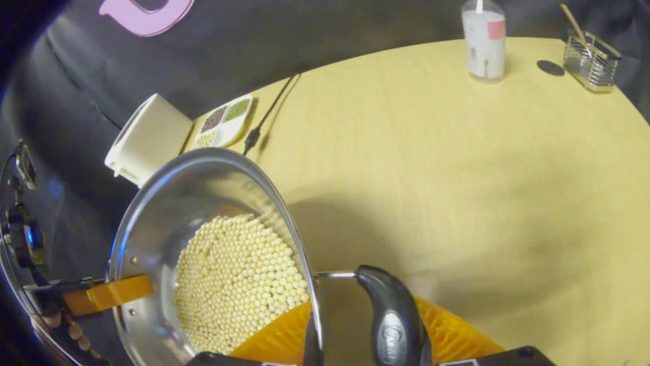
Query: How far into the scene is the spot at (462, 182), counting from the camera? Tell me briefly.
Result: Seen from the camera, the spot at (462, 182) lies at a depth of 260 mm.
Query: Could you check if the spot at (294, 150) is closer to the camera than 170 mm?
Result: no
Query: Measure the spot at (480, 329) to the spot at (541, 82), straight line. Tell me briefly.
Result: Taking depth into account, the spot at (480, 329) and the spot at (541, 82) are 428 mm apart.
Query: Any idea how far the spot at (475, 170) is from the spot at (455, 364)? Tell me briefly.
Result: Going straight from the spot at (475, 170) to the spot at (455, 364) covers 263 mm.
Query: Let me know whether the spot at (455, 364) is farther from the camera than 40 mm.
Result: yes
